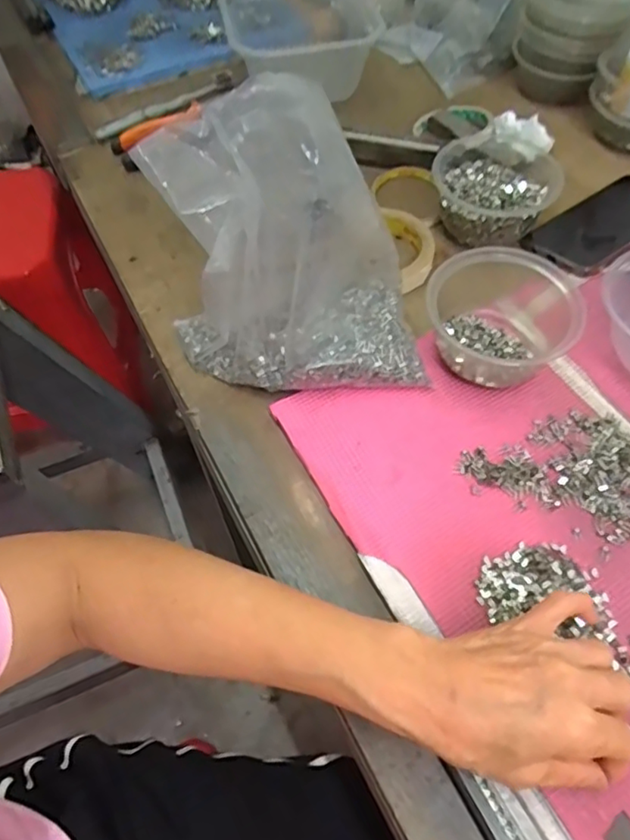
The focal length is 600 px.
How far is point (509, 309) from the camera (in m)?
0.451
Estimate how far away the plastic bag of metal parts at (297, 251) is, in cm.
43.6
